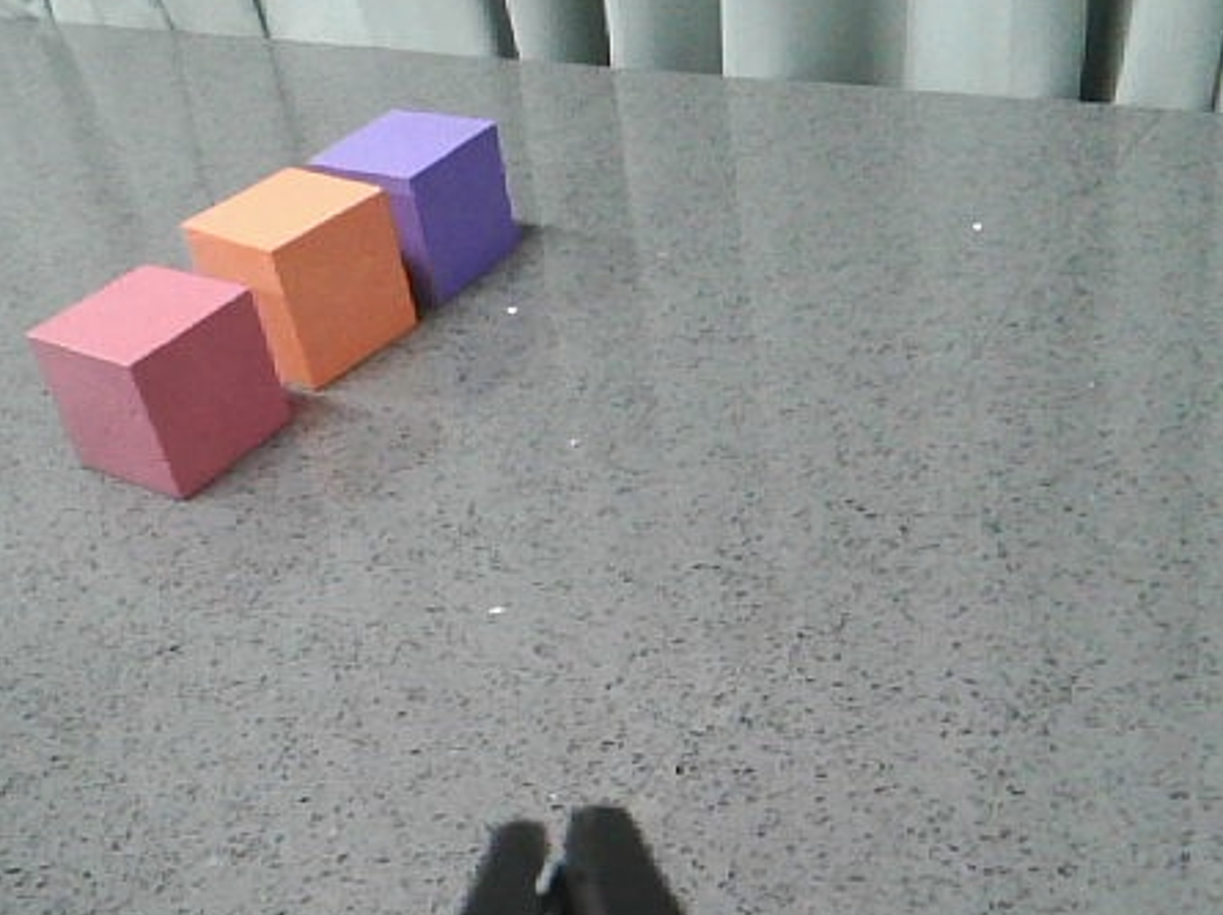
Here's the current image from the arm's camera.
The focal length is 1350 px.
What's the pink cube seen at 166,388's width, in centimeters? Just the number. 8
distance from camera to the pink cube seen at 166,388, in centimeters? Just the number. 48
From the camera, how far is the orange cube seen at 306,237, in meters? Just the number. 0.52
